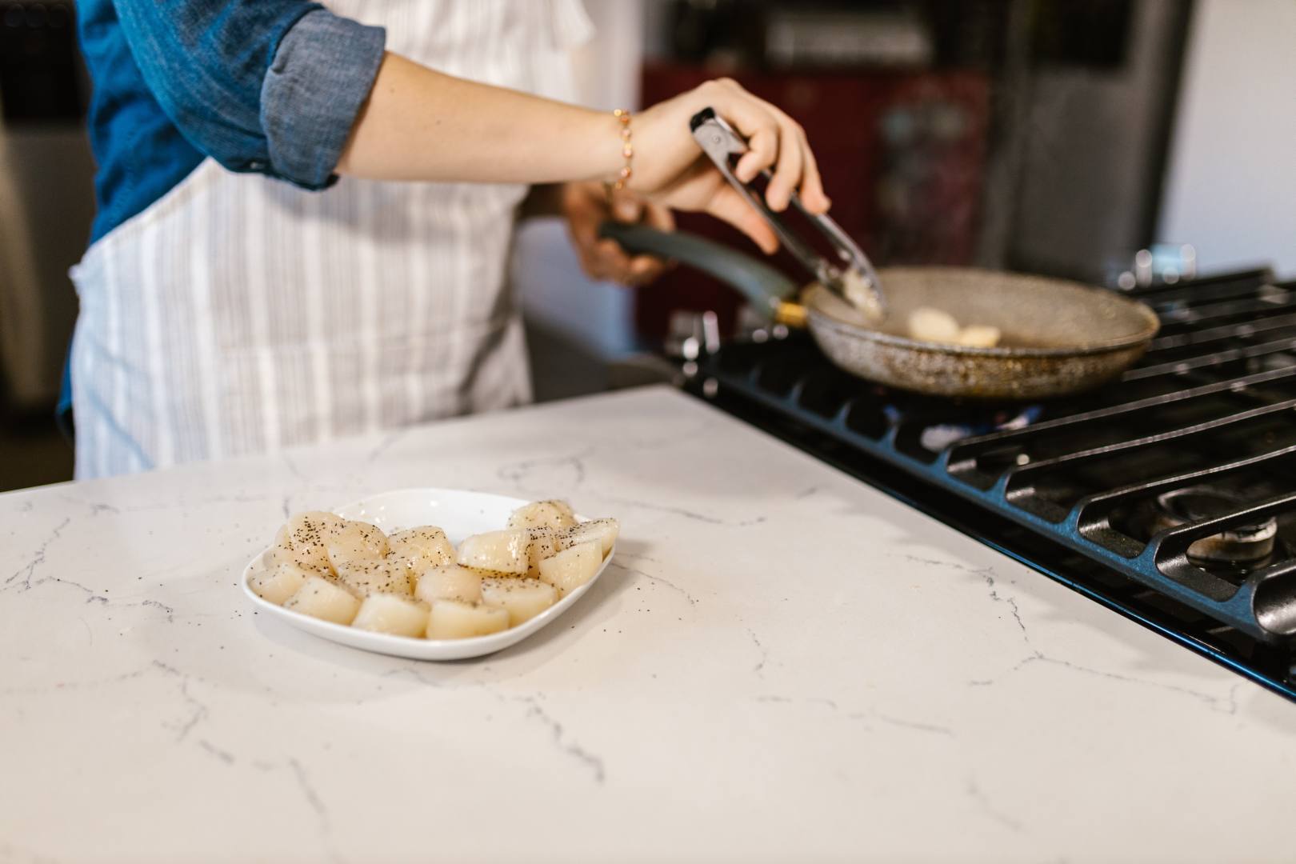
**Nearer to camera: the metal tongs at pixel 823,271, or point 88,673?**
Point 88,673

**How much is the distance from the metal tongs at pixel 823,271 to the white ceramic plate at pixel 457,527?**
0.366 m

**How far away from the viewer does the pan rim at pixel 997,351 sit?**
1.063 m

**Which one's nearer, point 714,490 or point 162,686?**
Point 162,686

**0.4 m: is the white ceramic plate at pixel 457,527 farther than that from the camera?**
Yes

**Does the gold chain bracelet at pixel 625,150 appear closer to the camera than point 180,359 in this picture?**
Yes

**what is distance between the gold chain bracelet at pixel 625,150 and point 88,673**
0.490 m

